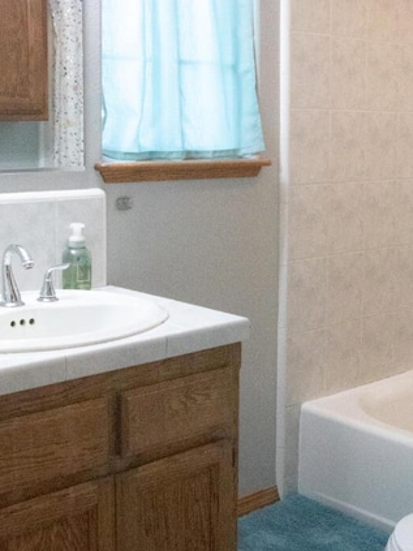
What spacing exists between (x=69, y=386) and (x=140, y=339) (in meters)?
0.19

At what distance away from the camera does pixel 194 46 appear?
2571 millimetres

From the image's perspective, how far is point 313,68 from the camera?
291 centimetres

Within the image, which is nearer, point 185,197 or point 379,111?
point 185,197

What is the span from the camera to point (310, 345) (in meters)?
3.06

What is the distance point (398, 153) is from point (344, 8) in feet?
2.00

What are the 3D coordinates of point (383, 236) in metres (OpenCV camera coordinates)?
(0.66, -0.15, 3.30)

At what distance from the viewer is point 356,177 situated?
10.3 ft

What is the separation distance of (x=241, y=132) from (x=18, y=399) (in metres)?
1.34

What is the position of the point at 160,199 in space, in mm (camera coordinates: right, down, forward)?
(-135, -223, 2556)

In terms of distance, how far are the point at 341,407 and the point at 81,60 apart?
149 cm

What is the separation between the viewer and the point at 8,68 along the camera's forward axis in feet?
7.01

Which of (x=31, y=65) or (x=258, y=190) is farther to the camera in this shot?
(x=258, y=190)

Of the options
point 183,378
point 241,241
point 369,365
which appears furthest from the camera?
point 369,365

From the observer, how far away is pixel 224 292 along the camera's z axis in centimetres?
277

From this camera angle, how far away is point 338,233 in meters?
3.10

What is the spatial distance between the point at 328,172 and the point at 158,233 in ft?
2.53

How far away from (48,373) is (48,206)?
26.8 inches

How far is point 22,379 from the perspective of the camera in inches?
64.9

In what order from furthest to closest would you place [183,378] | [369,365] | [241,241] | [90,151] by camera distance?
[369,365], [241,241], [90,151], [183,378]

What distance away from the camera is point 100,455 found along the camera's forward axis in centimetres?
183

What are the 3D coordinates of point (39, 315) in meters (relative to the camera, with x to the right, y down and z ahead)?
(-0.40, 0.10, 2.07)

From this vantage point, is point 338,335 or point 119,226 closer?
point 119,226
